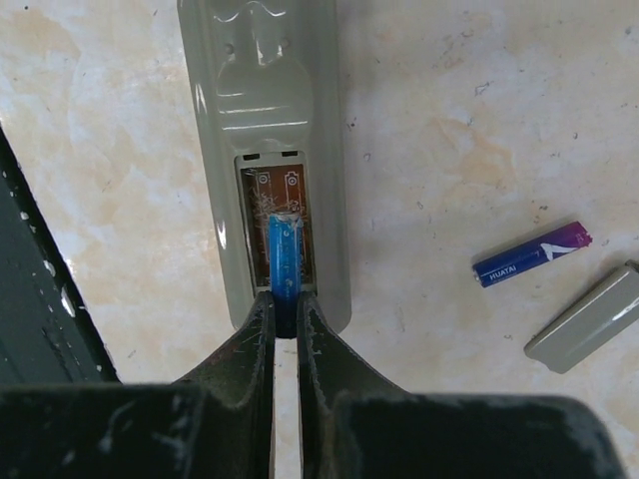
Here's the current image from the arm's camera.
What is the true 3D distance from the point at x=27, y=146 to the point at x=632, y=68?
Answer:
22.3 cm.
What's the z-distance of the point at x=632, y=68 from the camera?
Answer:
15.3 cm.
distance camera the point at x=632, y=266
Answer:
17.5 cm.
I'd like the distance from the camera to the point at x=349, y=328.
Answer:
19.3 cm.
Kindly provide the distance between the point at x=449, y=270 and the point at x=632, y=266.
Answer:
7.1 cm.
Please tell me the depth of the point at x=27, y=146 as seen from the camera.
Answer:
16.1 cm.
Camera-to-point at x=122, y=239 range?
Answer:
17.6 cm.
